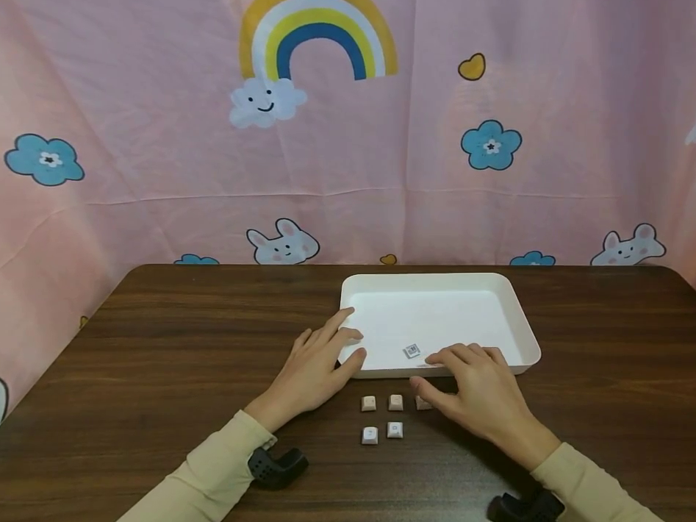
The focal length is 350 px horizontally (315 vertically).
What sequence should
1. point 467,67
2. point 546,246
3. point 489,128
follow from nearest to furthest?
point 467,67, point 489,128, point 546,246

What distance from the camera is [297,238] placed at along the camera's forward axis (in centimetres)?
62.9

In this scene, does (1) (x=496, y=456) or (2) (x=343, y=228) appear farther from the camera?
(2) (x=343, y=228)

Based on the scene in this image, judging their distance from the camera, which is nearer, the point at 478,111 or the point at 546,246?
the point at 478,111

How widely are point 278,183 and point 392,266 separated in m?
0.261

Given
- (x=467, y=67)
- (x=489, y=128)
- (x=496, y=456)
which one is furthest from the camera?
(x=489, y=128)

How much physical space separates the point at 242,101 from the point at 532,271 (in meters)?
0.558

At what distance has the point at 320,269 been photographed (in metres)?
0.657

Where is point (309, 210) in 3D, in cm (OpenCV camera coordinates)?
(-6.2, -9.0, 57.9)

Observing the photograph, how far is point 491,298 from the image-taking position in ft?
1.797

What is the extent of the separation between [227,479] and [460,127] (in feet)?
1.713

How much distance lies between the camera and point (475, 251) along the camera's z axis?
62.2 cm

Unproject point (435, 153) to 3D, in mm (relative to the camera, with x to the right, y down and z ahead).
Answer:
(126, -173, 501)

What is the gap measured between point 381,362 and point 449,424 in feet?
0.536

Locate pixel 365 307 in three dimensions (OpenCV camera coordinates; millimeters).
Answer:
(27, 81, 557)

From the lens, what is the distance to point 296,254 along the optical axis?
0.655m

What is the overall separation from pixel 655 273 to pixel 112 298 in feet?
3.160

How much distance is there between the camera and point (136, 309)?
2.000 feet

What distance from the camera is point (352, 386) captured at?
0.455m

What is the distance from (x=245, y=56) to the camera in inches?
16.92

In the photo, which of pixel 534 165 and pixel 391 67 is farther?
pixel 534 165

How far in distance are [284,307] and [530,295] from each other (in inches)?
16.14

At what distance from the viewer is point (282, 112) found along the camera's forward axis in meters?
0.475
